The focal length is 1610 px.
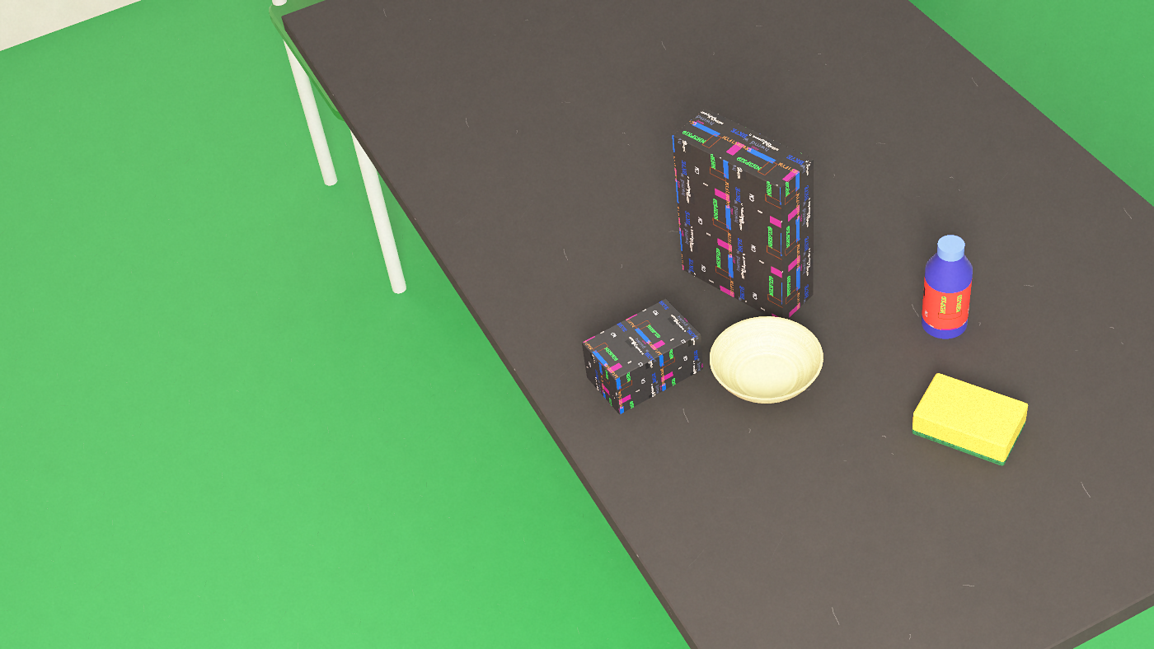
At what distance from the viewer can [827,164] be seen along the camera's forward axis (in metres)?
2.137

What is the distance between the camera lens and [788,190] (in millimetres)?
1805

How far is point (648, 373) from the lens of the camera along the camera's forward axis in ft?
6.092

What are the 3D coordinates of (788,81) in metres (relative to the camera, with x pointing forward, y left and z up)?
(2.265, -0.297, 0.342)

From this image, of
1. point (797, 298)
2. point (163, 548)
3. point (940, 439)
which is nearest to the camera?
point (940, 439)

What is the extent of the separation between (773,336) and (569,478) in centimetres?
96.4

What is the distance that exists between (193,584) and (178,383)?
47.6 centimetres

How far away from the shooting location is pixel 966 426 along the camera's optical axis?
5.799 feet

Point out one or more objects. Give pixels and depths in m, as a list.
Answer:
- box (643, 356): 1.850 m
- bottle (947, 290): 1.846 m

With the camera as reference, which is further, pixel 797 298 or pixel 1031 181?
pixel 1031 181

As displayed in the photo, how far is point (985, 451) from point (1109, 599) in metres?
0.210

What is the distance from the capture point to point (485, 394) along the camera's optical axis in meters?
2.961

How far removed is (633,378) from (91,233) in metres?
1.897

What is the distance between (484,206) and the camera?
7.052ft

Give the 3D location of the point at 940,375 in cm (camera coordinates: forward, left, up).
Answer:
(182.0, -41.0, -5.8)

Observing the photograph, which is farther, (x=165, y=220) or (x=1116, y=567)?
(x=165, y=220)

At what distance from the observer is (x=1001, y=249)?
199.6 centimetres

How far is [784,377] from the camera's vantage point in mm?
1883
